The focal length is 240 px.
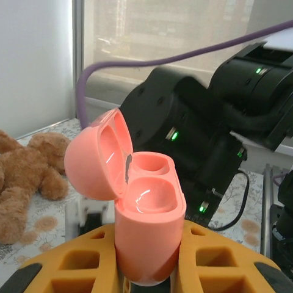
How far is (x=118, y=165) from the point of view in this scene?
0.265ft

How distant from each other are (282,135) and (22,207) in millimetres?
404

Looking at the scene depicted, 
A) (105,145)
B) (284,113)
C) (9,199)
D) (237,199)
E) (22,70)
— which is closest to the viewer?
(105,145)

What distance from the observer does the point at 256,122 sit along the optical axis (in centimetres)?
19.3

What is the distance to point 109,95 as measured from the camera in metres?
0.98

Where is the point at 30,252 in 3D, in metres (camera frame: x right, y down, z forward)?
(-0.189, 0.174, 0.385)

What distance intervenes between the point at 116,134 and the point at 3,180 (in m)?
0.44

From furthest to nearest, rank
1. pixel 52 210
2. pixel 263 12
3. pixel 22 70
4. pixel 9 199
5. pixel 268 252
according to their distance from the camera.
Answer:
pixel 22 70 → pixel 263 12 → pixel 52 210 → pixel 268 252 → pixel 9 199

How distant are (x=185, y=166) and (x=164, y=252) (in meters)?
0.12

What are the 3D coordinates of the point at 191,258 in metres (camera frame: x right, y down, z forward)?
(0.012, 0.030, 0.064)

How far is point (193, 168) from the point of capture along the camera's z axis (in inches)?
7.43

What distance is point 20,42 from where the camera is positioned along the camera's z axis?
716 millimetres

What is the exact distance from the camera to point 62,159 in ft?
1.84

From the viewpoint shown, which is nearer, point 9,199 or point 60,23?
point 9,199

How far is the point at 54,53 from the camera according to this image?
0.84 metres

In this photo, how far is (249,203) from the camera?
576 mm

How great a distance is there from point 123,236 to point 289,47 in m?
0.23

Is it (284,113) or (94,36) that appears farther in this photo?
(94,36)

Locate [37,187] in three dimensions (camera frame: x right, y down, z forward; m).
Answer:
(-0.227, 0.085, 0.495)

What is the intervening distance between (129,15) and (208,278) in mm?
914

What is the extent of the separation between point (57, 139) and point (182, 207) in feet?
1.75

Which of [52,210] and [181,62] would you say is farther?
[181,62]

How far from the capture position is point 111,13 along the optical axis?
2.788 feet
